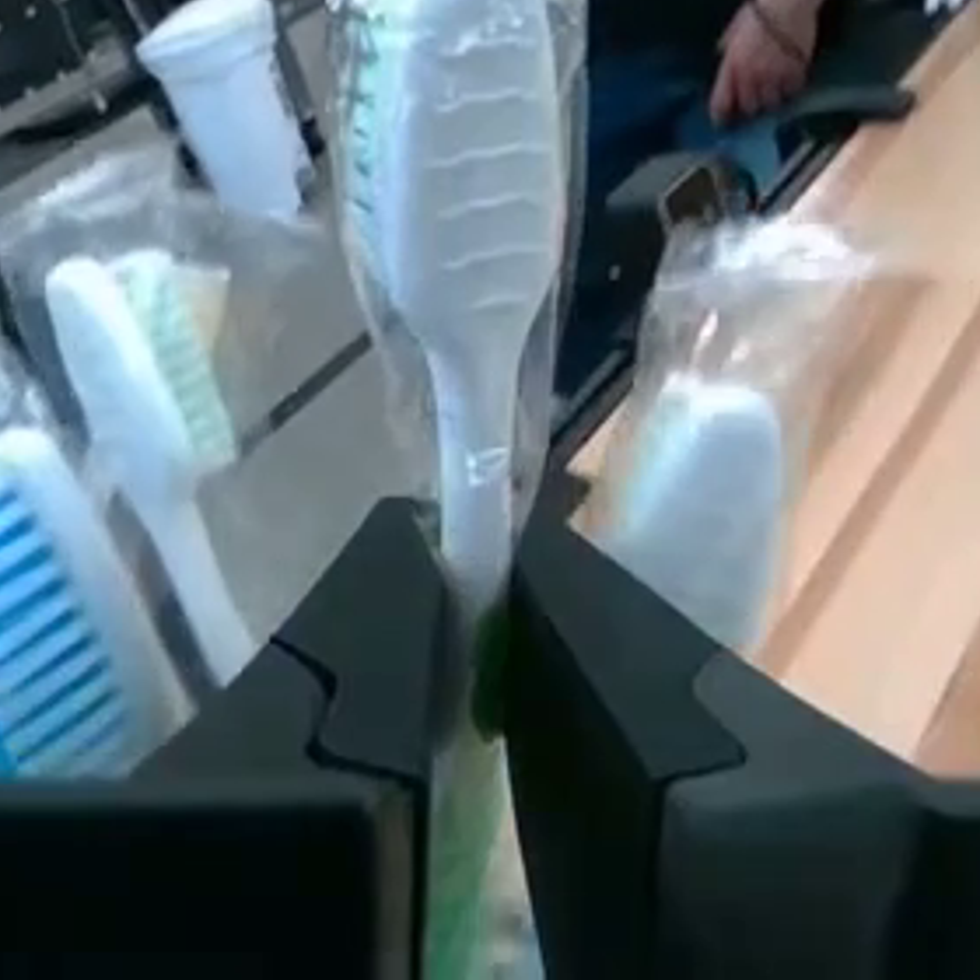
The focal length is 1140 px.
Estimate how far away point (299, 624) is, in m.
0.077
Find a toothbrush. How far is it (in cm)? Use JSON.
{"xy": [691, 526], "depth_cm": 9.9}
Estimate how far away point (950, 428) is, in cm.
34.4
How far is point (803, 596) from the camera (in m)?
0.309
